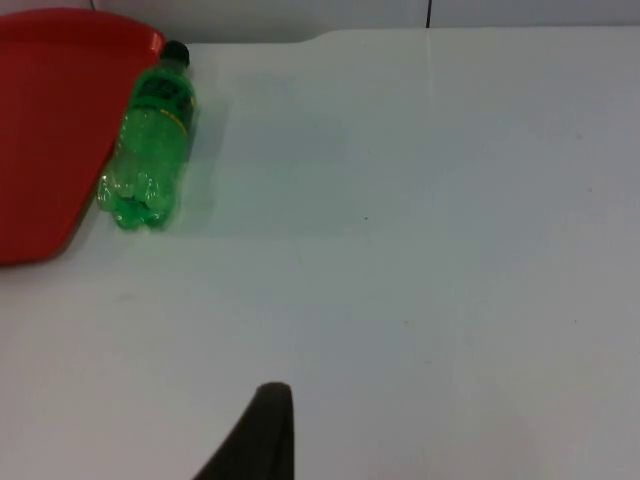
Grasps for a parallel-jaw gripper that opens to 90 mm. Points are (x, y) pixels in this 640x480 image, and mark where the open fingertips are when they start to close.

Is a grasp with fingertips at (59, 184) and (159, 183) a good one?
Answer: No

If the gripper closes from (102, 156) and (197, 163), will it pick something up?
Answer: Yes

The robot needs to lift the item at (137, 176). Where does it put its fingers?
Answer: [[115, 139], [194, 146]]

